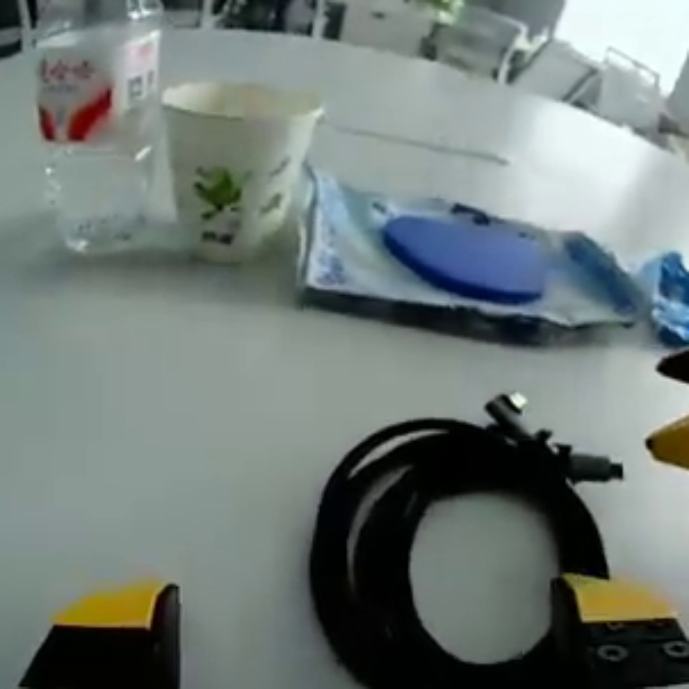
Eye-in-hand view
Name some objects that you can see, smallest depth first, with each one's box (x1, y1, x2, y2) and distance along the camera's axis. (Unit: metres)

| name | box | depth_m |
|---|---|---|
| white paper cup | [162, 82, 324, 262] | 0.185 |
| crumpled blue wrapper | [299, 169, 648, 344] | 0.242 |
| blue oval object | [383, 217, 548, 303] | 0.269 |
| office chair | [511, 39, 598, 105] | 1.288 |
| office chair | [591, 48, 664, 137] | 1.661 |
| office chair | [431, 5, 529, 82] | 2.452 |

